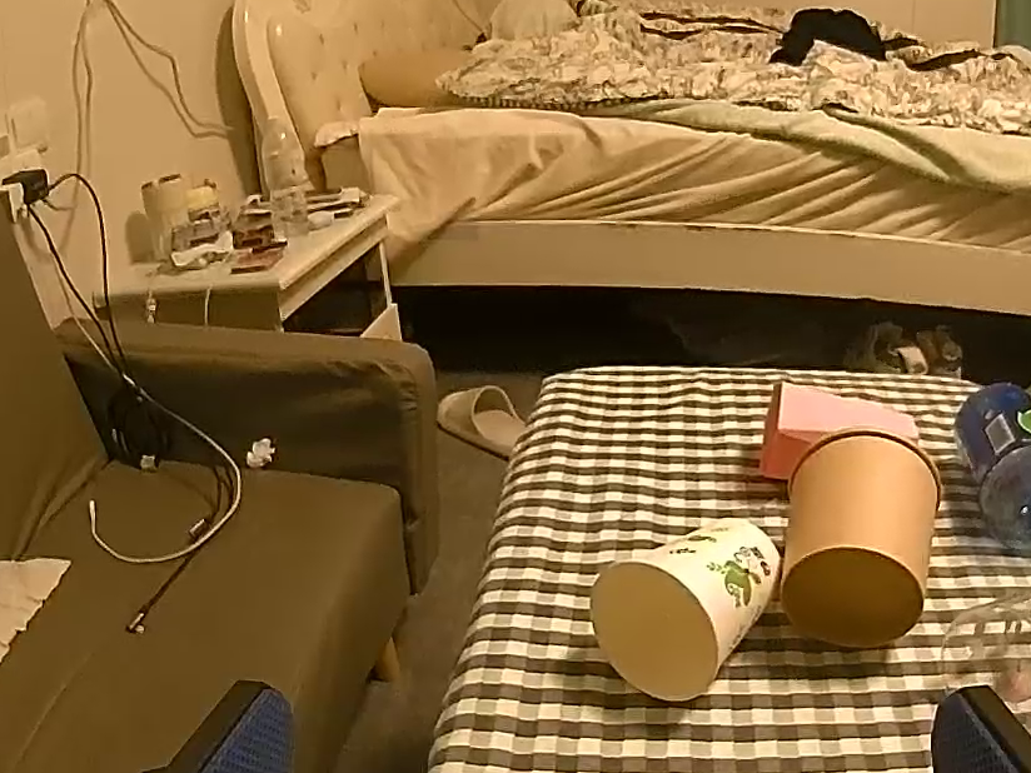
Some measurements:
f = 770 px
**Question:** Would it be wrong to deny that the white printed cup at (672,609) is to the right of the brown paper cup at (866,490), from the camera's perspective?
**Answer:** no

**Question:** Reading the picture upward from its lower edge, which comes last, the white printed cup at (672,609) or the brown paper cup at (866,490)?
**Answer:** the brown paper cup

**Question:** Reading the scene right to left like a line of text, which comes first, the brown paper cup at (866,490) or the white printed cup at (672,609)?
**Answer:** the brown paper cup

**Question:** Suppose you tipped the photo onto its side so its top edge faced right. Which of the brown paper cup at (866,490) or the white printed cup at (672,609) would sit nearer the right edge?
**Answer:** the brown paper cup

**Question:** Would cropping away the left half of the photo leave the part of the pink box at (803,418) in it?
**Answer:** yes

